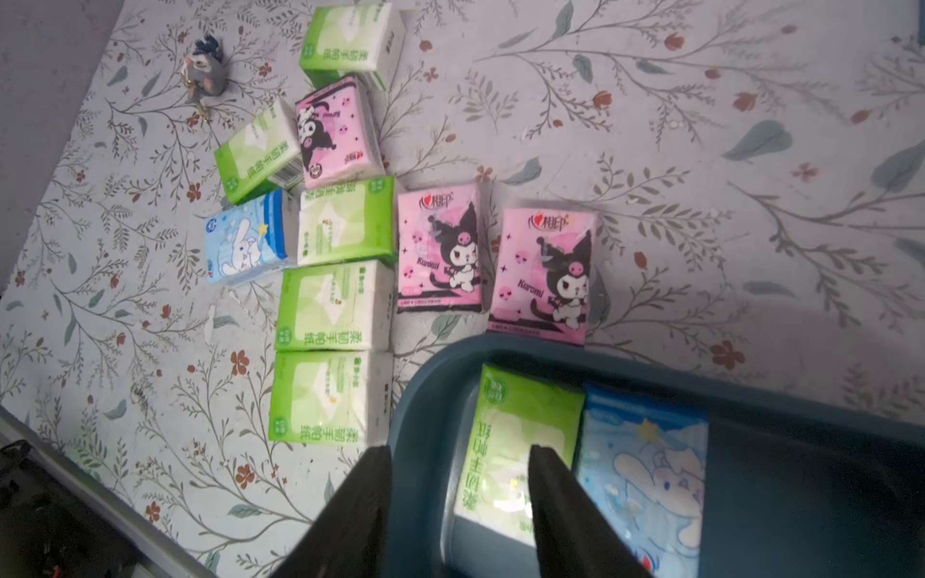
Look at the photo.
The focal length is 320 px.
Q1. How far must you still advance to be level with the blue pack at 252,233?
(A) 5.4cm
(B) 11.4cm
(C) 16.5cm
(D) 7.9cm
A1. C

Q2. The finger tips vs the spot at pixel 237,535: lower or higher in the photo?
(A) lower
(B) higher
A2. B

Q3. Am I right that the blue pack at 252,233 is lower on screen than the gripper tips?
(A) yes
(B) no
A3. B

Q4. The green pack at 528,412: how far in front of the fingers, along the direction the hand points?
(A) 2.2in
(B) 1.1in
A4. A

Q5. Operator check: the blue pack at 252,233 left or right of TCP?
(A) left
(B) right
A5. A

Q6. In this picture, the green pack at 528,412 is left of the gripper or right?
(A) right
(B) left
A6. A

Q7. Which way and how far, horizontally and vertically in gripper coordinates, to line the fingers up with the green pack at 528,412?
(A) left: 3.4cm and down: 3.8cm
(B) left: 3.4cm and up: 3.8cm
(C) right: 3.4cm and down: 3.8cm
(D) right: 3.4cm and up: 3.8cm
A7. C

